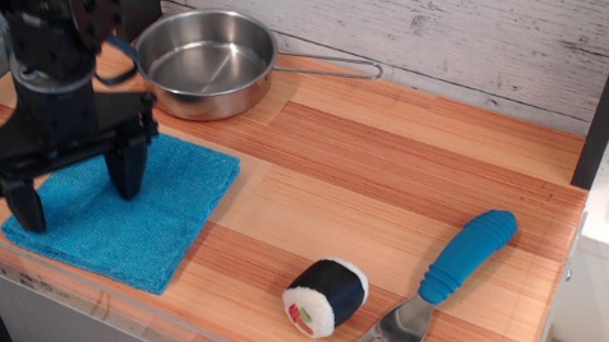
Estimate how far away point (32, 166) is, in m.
0.411
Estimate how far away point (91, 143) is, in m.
0.425
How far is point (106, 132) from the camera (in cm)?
43.2
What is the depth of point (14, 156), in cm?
39.3
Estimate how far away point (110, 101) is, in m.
0.422
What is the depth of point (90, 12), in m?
0.350
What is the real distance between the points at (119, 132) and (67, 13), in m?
0.110
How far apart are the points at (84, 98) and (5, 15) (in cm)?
5.7
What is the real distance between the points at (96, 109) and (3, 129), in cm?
4.8
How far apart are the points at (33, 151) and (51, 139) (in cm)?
1.1
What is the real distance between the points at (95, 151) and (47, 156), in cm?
2.5
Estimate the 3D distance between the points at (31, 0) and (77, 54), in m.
0.031
